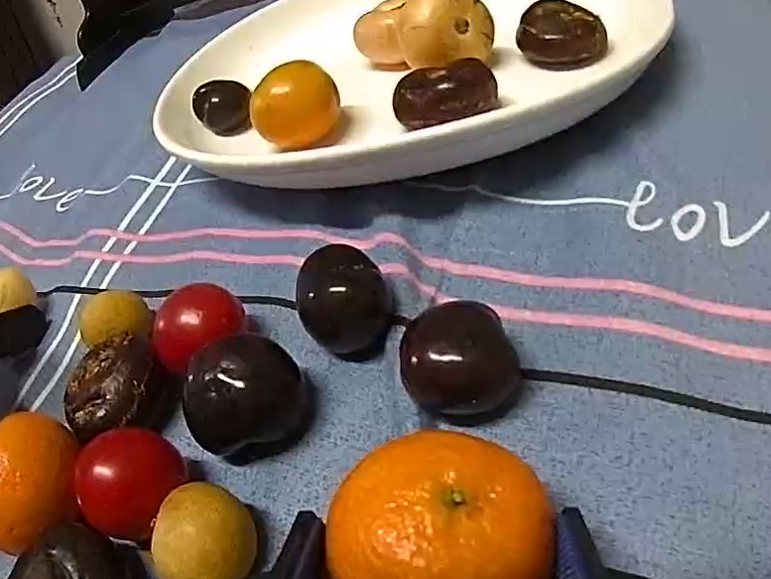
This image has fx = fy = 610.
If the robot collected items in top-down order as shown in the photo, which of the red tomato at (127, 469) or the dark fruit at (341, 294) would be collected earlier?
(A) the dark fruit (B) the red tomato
(A) the dark fruit
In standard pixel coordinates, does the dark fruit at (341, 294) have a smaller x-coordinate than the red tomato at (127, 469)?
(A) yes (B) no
(B) no
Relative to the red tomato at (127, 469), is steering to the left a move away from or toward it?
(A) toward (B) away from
(A) toward
